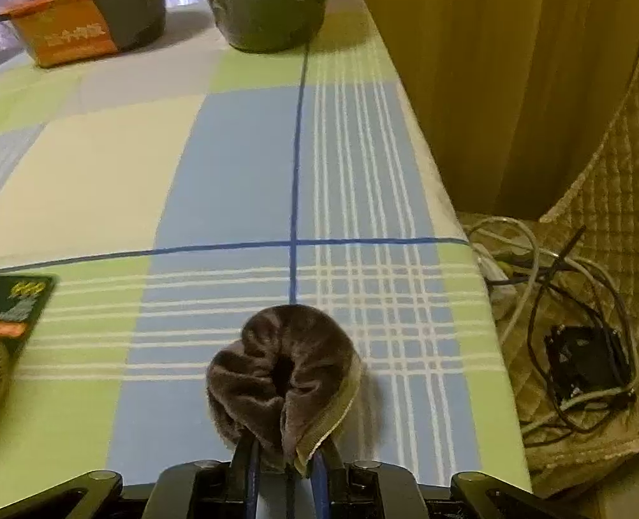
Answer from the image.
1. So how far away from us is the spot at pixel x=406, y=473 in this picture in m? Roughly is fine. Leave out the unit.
0.09
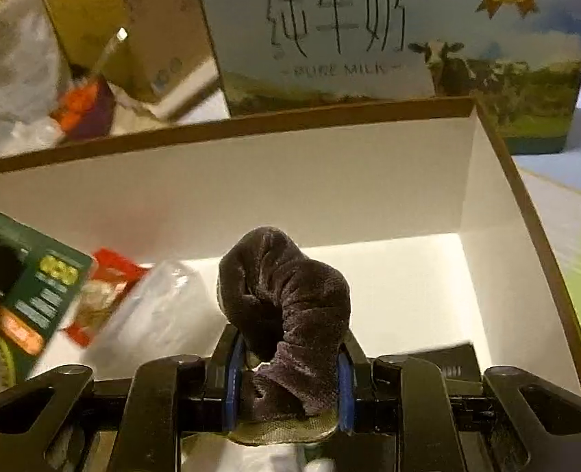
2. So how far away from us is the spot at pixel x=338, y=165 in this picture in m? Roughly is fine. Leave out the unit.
0.30
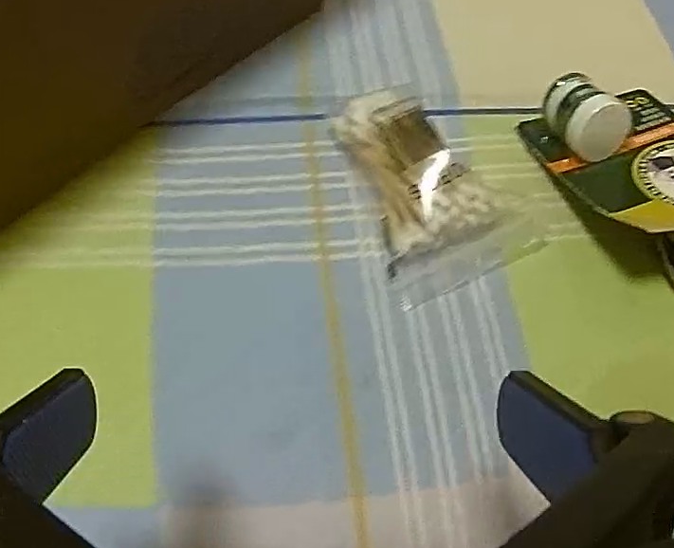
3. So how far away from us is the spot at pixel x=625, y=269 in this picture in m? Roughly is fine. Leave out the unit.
0.30
